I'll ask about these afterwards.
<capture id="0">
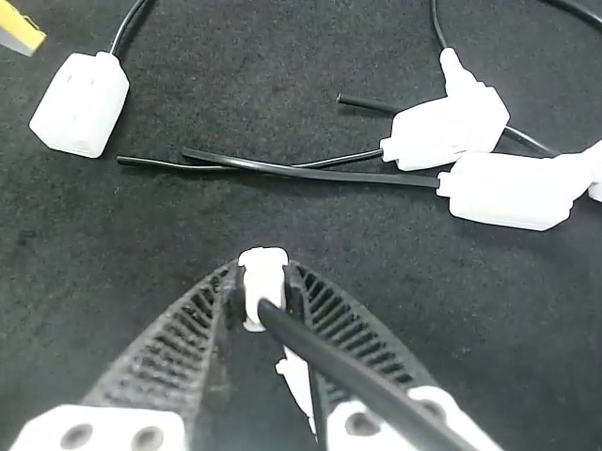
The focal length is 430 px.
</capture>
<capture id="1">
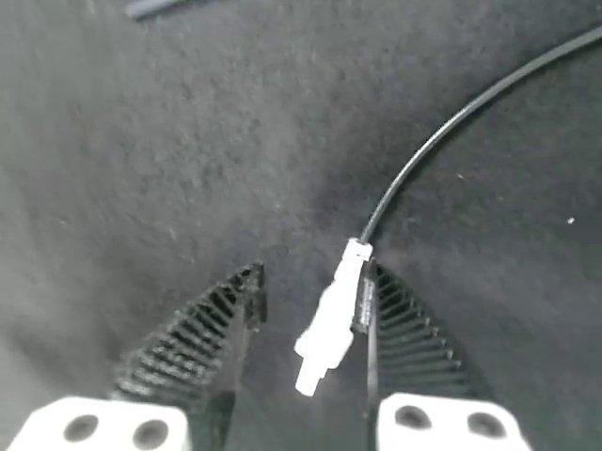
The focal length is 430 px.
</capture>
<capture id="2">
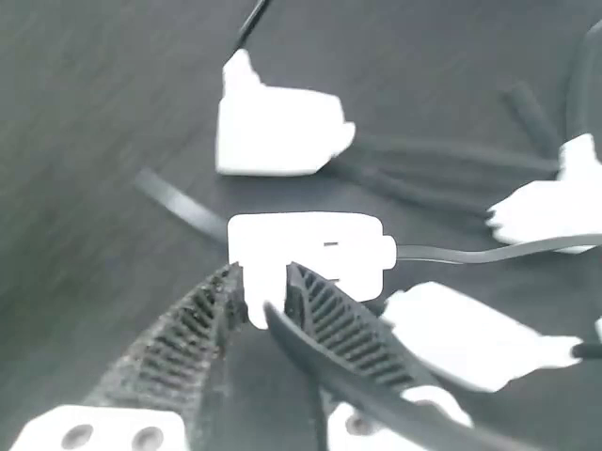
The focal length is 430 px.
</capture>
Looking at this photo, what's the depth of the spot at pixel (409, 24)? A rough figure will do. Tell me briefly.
247mm.
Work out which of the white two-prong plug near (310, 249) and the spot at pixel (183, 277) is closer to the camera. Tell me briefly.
the white two-prong plug near (310, 249)
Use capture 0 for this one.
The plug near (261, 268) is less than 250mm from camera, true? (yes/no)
Yes.
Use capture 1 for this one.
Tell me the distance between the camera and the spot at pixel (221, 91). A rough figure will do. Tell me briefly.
Roughly 132mm.
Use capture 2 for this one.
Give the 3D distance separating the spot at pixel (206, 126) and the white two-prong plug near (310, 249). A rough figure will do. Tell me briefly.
Looks like 99mm.
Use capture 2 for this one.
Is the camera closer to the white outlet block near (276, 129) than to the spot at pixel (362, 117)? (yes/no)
Yes.
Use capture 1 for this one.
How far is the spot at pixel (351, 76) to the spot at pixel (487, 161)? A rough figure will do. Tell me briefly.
46mm
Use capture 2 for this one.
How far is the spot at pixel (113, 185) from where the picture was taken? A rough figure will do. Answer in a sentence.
That's 194mm.
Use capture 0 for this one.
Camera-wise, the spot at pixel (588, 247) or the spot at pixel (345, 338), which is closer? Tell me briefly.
The spot at pixel (345, 338), I think.
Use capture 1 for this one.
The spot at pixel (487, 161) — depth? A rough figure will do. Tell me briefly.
122mm, roughly.
